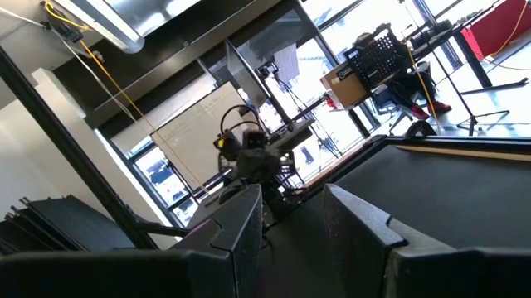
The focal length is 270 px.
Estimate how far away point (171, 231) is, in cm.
74.6
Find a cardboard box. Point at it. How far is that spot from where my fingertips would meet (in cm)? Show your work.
Where the fingertips would meet: at (297, 194), depth ≈ 10.9 cm
Cardboard box: at (342, 84), depth ≈ 238.4 cm
Forward = object depth - fingertip depth = 238.4 - 10.9 = 227.5 cm
Right of the fingertips ≈ 62.2 cm
Down from the fingertips ≈ -59.9 cm
Straight-line distance = √(forward² + right² + down²) = √(227.5² + 62.2² + (-59.9)²) = 243.3 cm
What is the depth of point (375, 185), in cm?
60.5
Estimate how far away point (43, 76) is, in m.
3.213
